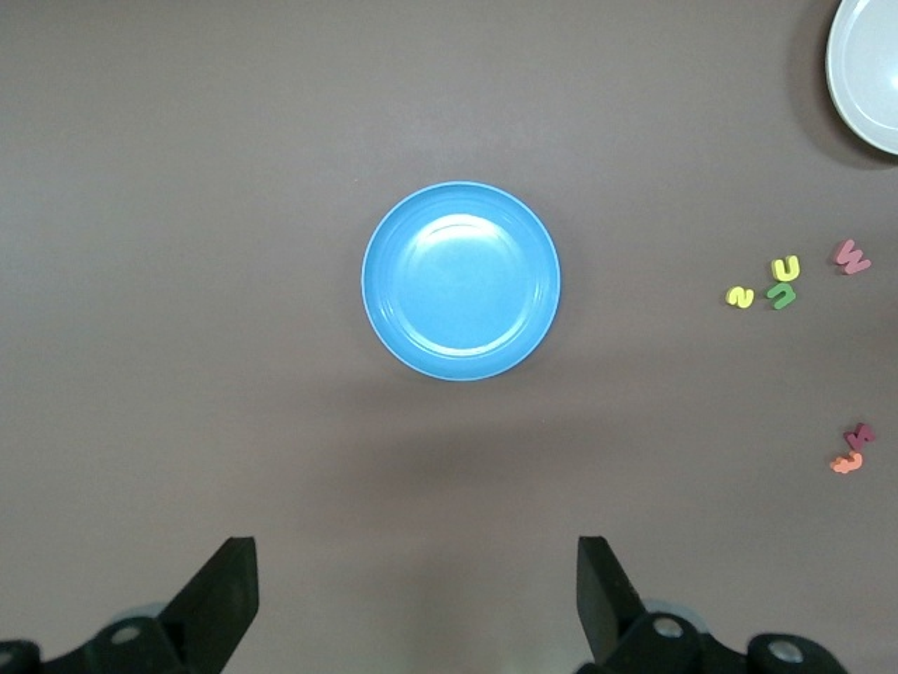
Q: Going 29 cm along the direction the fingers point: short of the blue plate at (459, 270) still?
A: Yes
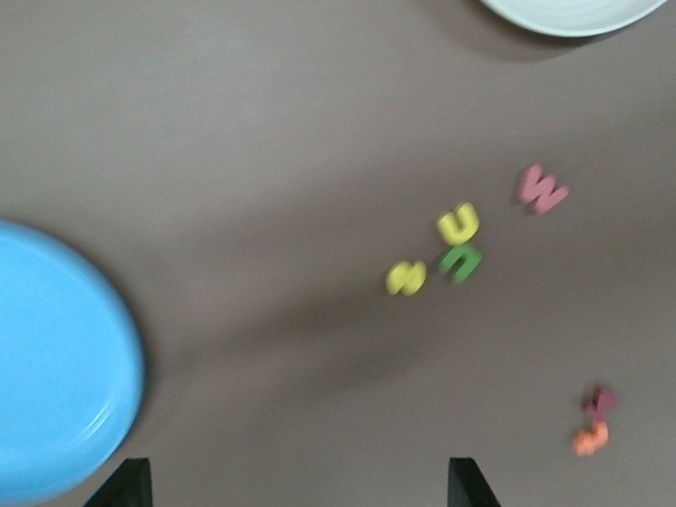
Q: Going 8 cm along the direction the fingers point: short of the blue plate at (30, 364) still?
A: Yes
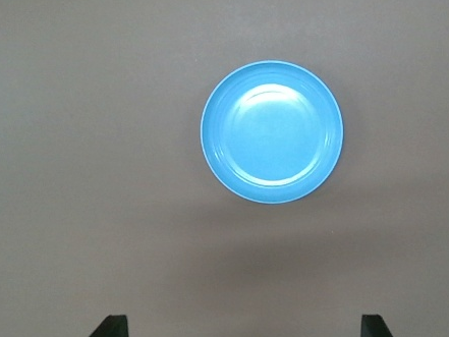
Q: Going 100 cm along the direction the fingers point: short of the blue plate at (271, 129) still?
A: No
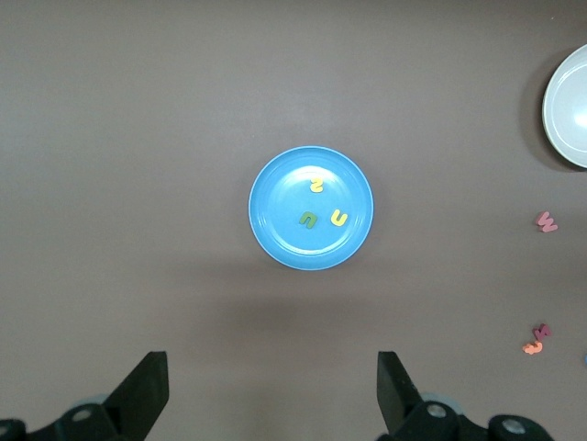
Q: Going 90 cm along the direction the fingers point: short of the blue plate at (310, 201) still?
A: No
